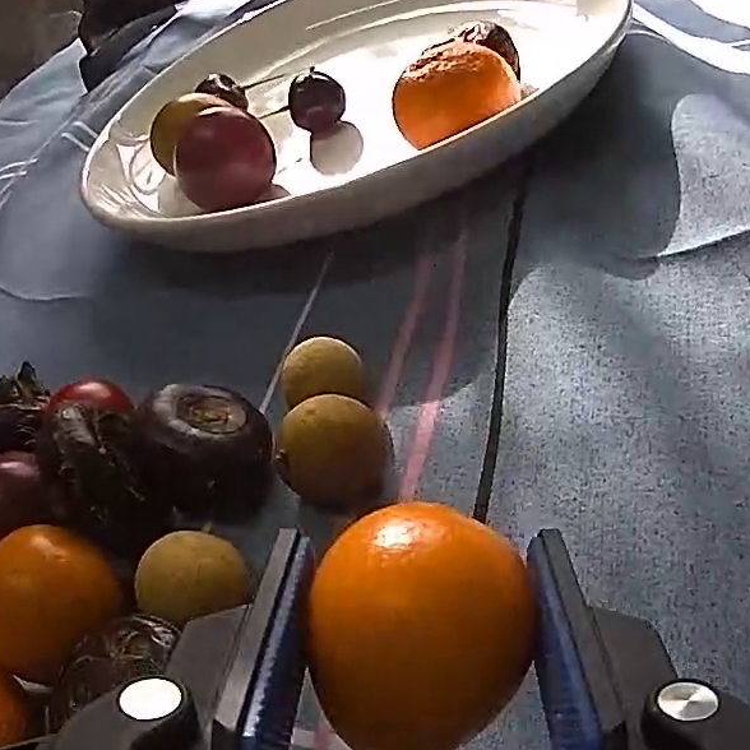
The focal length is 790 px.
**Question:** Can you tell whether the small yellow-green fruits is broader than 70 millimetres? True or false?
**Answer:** false

